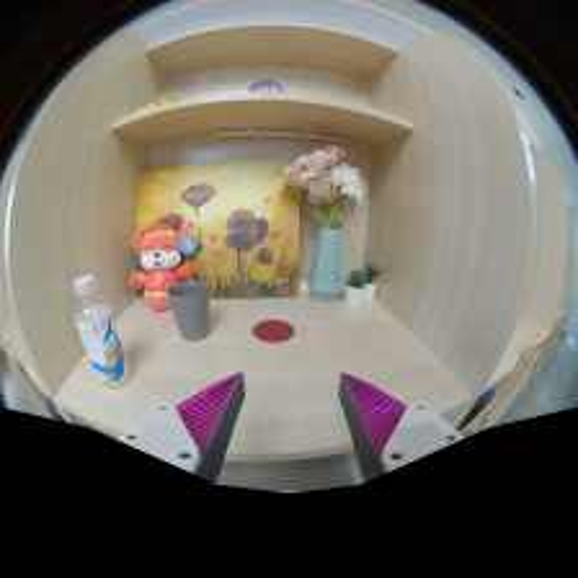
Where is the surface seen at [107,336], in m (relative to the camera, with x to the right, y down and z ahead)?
(-0.271, 0.072, 0.244)

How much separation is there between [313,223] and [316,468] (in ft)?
3.379

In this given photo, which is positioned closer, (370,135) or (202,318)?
(202,318)

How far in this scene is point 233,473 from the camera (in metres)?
0.716

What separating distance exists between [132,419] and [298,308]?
1.551 feet

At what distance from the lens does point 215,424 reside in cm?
8.9

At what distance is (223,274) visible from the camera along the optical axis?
60.8 cm

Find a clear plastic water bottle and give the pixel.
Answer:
[101, 339]

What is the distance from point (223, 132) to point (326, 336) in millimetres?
624

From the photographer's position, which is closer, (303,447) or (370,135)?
(303,447)

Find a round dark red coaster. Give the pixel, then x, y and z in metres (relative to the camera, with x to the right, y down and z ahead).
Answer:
(274, 331), at (-0.032, 0.093, 0.479)

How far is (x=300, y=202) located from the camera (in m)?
0.665

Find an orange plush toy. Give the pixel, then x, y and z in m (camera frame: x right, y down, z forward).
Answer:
(161, 259), at (-0.310, -0.070, 0.479)

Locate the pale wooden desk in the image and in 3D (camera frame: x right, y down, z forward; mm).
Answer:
(285, 388), at (-7, 153, 322)

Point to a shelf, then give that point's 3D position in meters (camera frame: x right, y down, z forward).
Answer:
(259, 109), at (-0.071, -0.416, 0.398)

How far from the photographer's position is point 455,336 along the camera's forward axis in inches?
13.01

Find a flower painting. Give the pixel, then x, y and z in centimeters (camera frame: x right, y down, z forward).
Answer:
(233,228), at (-15.5, -16.5, 59.4)

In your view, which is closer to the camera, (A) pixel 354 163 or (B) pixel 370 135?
(B) pixel 370 135

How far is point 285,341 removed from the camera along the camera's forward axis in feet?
1.463

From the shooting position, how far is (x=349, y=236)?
728mm

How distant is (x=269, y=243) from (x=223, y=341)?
1.000 feet

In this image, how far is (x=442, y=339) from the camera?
0.367 metres

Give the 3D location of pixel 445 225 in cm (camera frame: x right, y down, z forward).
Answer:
(30.5, -12.3, 35.3)
